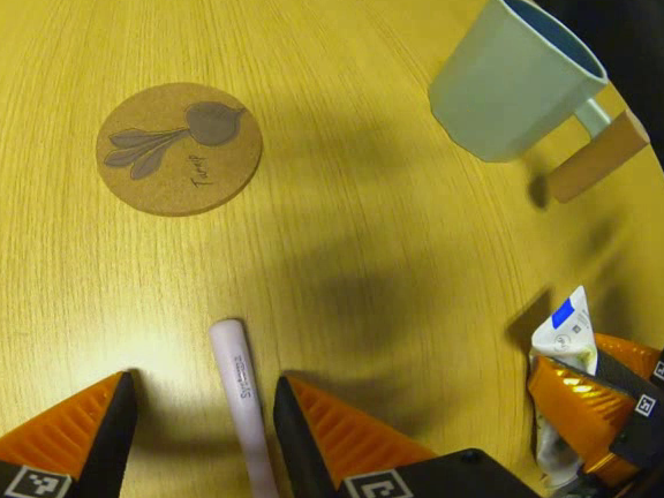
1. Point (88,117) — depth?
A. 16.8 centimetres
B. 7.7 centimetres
A
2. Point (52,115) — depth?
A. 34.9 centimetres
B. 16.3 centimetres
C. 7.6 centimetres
B
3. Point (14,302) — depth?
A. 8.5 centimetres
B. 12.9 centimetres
B
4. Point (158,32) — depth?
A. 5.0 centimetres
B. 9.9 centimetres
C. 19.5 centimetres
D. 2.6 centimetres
C
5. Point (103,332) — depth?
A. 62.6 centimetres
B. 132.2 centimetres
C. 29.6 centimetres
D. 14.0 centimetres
D
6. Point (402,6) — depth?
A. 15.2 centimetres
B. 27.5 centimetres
B
